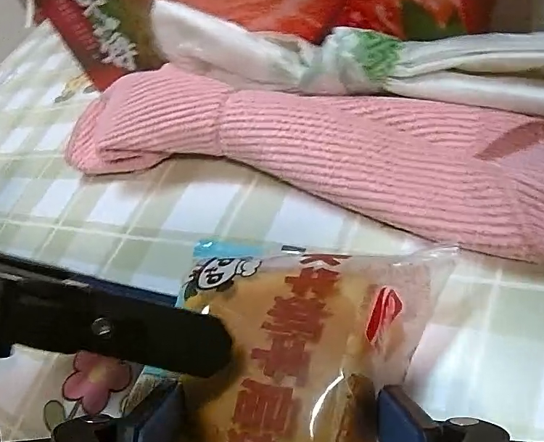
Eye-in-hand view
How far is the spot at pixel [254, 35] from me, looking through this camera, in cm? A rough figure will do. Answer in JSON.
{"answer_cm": 28}
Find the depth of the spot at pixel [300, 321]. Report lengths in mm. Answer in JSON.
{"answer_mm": 155}
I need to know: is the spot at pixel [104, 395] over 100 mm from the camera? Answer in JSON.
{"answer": true}
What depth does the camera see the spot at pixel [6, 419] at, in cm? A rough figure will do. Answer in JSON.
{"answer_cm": 24}
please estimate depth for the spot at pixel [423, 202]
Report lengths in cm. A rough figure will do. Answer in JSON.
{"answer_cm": 21}
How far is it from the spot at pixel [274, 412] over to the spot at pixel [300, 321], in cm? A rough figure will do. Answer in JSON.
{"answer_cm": 3}
